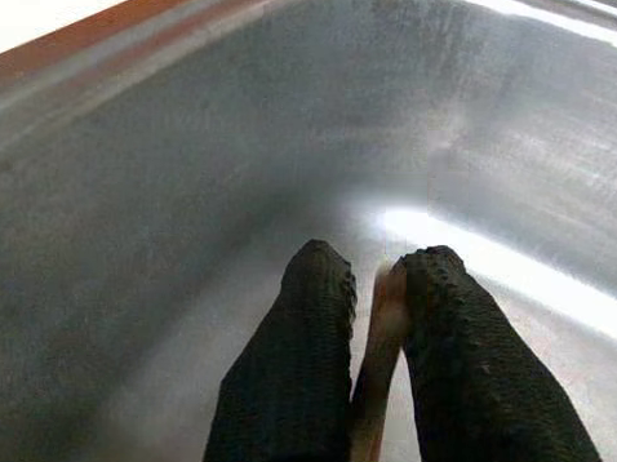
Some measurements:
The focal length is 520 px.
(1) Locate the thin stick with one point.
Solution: 373,400
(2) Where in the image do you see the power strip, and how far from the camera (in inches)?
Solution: No power strip in this image.
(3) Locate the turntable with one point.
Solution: No turntable in view.
